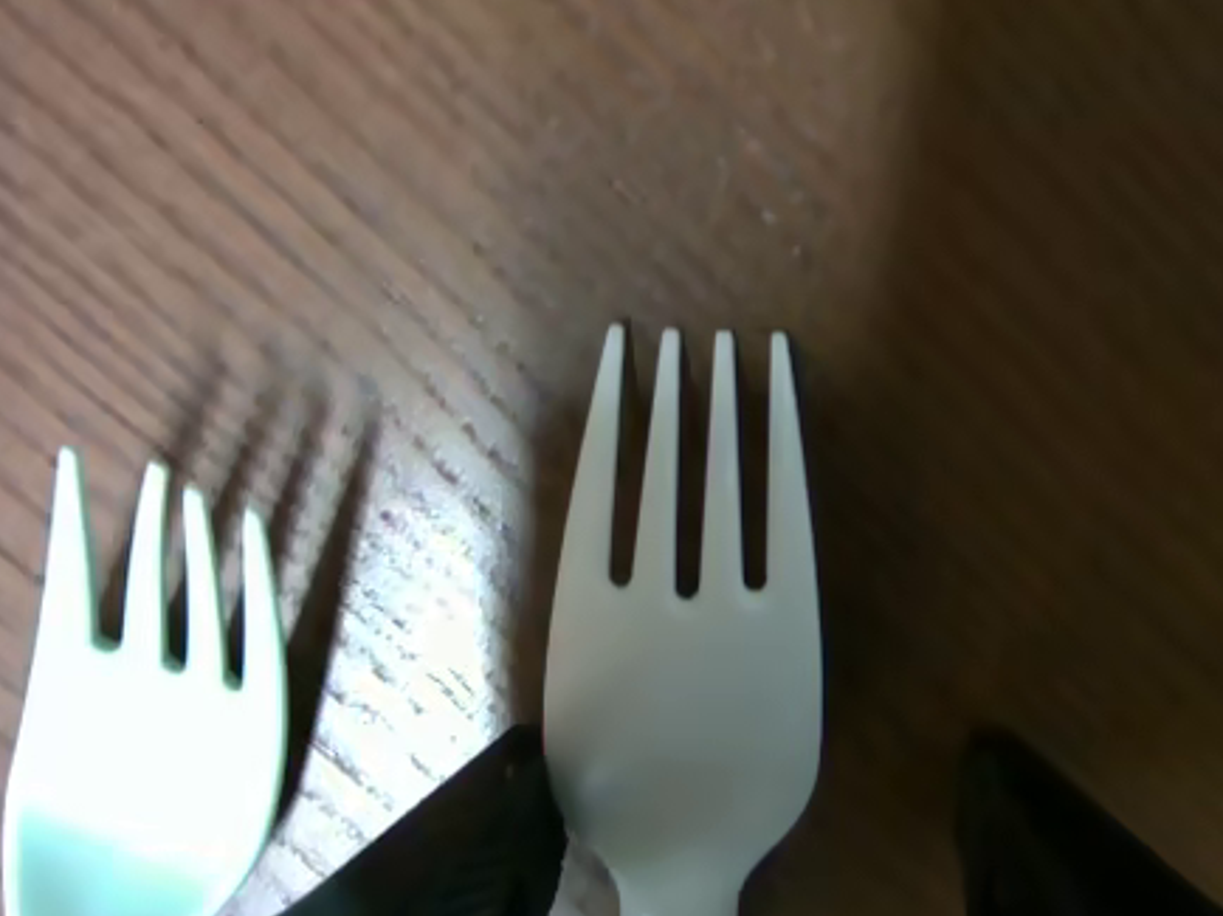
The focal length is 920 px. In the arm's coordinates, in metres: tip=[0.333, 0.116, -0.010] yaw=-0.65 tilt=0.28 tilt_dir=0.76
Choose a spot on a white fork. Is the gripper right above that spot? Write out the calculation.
White fork: pixel (683, 711)
Spot straight below the gripper: (742, 775)
Gap right in the image ≈ -0.006 m
Gap up in the image ≈ 0.009 m
Image right, in the arm's axes = (cos(yaw), sin(yaw)) = (cos(-0.65), sin(-0.65)) = (0.796, -0.605)
Image up, in the arm's axes = (-sin(yaw), cos(yaw)) = (0.605, 0.796)
Move = gap right × image right + gap up × image up = -0.006 × (0.796, -0.605) + 0.009 × (0.605, 0.796) = (0.001, 0.011) m
New position = tip + move = (0.333, 0.116) + (0.001, 0.011) = (0.334, 0.127) m
Distance to move = √(0.001² + 0.011²) = 0.011 m
Lined up (within 0.02 m)? 0.011 < 0.02, so yes
